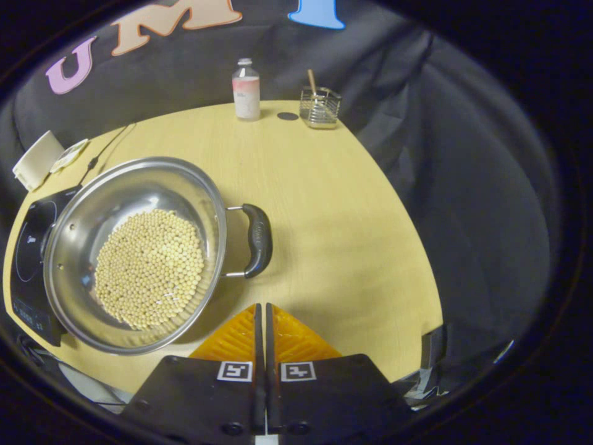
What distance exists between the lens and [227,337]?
3.45 inches

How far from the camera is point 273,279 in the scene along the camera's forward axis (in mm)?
225

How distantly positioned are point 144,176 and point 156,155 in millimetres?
169

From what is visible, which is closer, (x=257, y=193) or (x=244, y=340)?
(x=244, y=340)

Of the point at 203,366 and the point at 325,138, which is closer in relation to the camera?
the point at 203,366

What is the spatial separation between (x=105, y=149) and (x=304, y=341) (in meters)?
0.663

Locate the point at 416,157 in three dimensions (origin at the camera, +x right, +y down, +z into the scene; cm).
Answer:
(50.1, -29.3, 66.4)

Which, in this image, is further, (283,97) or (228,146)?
(283,97)

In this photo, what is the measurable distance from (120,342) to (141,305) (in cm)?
7.2

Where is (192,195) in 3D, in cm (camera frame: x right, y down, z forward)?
(-12.8, -3.9, 22.0)

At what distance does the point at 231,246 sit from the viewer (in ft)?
0.792

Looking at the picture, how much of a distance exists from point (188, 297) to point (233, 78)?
498 mm

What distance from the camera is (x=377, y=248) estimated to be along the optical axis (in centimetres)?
26.8

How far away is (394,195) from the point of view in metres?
0.336

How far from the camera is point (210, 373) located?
4.9 centimetres

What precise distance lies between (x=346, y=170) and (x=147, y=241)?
35.9 centimetres

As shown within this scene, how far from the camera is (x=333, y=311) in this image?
212 mm

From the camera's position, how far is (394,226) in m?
0.296

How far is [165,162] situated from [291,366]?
0.896 feet

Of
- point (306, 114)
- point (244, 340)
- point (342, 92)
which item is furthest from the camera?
point (342, 92)

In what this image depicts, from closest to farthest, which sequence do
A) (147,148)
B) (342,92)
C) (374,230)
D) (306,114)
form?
1. (374,230)
2. (147,148)
3. (306,114)
4. (342,92)

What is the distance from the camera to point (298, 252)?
0.821 feet

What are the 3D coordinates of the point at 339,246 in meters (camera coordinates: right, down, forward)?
(0.059, 0.037, 0.263)
